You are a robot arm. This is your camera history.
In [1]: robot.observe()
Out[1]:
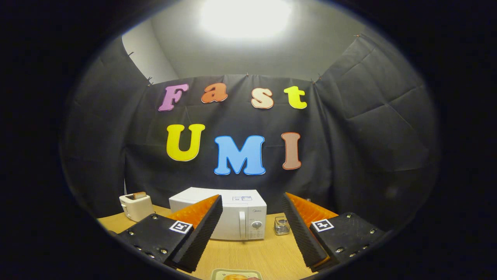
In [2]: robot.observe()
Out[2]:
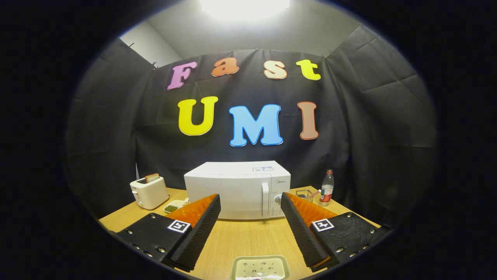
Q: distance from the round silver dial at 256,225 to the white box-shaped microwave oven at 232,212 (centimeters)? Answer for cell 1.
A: Approximately 11.3 cm.
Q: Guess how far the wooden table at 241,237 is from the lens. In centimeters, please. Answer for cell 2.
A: Approximately 32.6 cm.
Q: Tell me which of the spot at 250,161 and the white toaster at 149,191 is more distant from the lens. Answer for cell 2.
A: The spot at 250,161.
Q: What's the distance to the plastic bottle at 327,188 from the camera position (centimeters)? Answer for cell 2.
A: Approximately 47.0 cm.
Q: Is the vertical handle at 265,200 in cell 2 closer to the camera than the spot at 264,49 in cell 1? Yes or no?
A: Yes.
